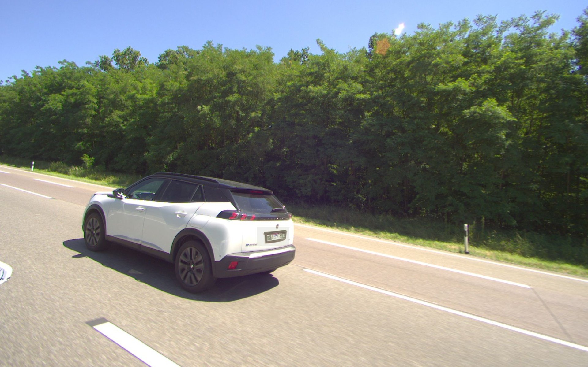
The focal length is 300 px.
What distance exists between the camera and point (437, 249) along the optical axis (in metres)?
12.8

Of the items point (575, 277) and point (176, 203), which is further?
point (575, 277)

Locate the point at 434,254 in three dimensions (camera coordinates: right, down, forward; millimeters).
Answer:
(4845, 2130, 10552)

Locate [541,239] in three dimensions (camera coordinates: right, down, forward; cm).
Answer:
(1217, 229, 1490)

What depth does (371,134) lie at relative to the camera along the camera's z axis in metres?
18.5

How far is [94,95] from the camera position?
4143cm

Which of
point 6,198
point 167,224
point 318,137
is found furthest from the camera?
point 318,137

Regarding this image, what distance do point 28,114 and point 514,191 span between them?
68766 mm

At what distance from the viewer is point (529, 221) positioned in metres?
18.2

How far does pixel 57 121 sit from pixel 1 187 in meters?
38.9

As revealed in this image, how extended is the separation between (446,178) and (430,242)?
664 cm

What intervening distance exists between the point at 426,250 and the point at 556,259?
659 cm

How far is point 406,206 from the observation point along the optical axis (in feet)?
69.4

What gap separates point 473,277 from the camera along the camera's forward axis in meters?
7.57

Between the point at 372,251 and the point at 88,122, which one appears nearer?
the point at 372,251

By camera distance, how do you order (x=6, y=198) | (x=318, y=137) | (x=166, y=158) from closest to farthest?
(x=6, y=198), (x=318, y=137), (x=166, y=158)

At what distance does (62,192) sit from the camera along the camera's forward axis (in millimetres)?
15595

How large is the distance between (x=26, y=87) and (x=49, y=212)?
57.4 m

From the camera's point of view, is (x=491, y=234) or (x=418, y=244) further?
(x=491, y=234)

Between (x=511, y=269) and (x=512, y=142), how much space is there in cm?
1027

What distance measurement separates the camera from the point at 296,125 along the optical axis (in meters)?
22.1

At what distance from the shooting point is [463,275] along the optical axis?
764 centimetres

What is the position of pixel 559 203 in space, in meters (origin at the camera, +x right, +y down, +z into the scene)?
(15.02, 0.64, 17.15)
